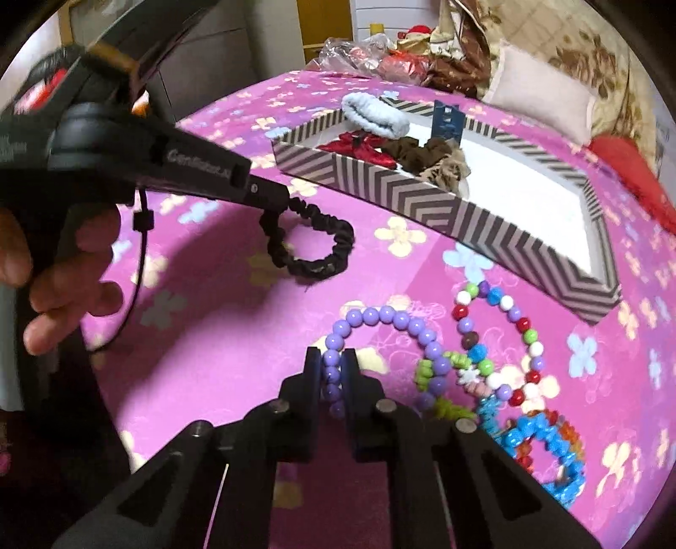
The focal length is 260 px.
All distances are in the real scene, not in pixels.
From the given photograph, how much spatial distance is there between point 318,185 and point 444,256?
0.132 metres

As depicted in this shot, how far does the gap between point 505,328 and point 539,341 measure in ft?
0.095

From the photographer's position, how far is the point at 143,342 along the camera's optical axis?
0.148 meters

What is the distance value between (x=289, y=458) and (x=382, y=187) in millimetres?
180

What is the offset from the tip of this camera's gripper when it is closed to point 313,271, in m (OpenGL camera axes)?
(-0.009, 0.047, -0.029)

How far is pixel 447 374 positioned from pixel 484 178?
0.719 ft

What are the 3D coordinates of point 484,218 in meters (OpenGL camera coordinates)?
(0.102, 0.045, -0.139)

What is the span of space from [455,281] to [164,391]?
19.7 cm

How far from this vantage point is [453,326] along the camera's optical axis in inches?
5.33

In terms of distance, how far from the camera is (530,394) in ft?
0.323

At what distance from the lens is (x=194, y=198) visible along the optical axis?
248mm

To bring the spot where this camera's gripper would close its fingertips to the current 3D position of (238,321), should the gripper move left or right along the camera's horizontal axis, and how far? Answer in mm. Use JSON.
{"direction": "left", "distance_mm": 55}

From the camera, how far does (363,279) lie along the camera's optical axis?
0.528 feet

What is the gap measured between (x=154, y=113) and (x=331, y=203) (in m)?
1.388

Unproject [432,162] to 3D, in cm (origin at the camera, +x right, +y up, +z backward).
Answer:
(9.3, 11.1, -19.3)

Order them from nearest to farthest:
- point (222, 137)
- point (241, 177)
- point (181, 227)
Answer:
point (241, 177)
point (181, 227)
point (222, 137)

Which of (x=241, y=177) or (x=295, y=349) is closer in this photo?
(x=241, y=177)

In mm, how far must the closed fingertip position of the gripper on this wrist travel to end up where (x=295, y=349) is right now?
21

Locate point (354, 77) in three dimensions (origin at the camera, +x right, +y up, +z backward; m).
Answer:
(0.092, 0.675, -0.619)

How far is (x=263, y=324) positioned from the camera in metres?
0.149

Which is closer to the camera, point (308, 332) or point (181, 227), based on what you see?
point (308, 332)

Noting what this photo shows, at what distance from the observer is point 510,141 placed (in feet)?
0.766

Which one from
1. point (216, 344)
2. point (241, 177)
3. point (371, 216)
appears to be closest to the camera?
point (241, 177)

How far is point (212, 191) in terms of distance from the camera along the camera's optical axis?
0.080m

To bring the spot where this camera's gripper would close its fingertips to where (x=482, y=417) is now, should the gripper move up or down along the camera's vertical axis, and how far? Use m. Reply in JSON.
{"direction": "down", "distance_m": 0.026}

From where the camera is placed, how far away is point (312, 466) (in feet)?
0.331

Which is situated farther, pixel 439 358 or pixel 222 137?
pixel 222 137
